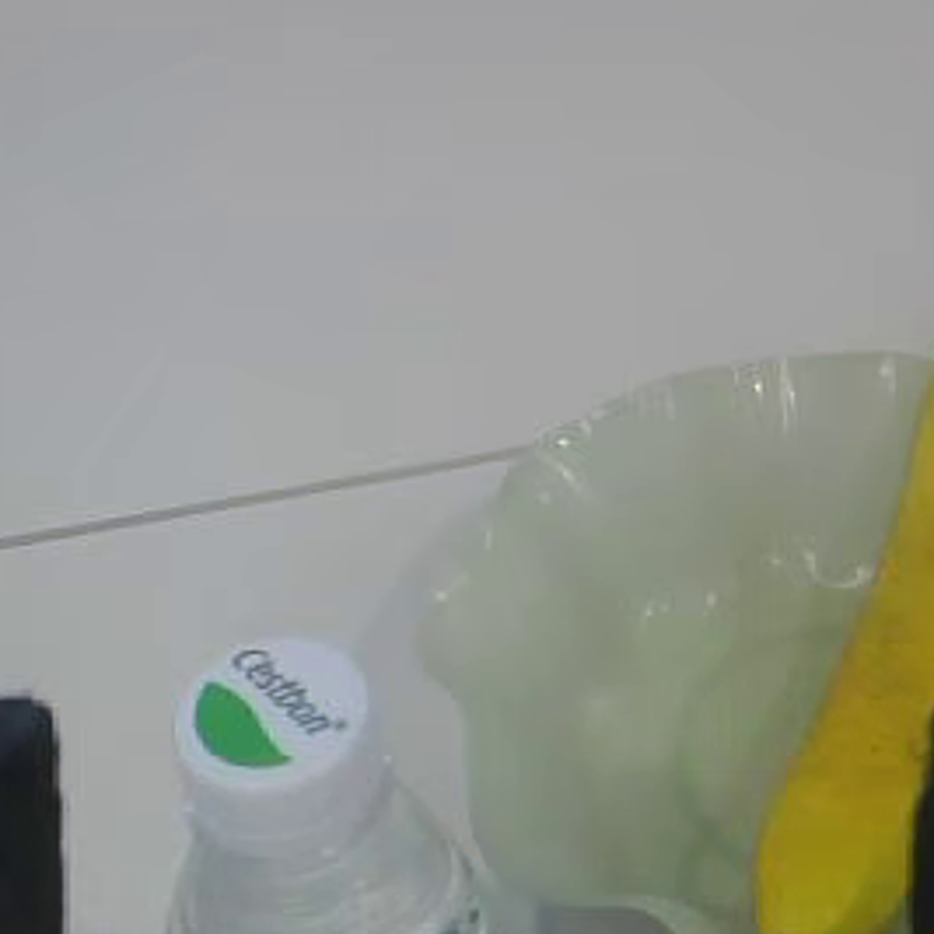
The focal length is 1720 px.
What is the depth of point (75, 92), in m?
0.802
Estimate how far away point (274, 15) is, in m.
0.845
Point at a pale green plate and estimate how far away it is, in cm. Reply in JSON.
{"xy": [641, 613], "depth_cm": 49.1}
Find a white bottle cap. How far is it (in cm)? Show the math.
Location: (285, 767)
Edges: (259, 642), (300, 847)
Apparent size = sqrt((300 - 259)^2 + (847 - 642)^2) = 209 px
Actual size: about 3.2 cm
Distance = focal length * actual size / apparent size = 1720 * 3.2 / 209 = 26.3 cm
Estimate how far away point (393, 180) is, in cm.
71.9
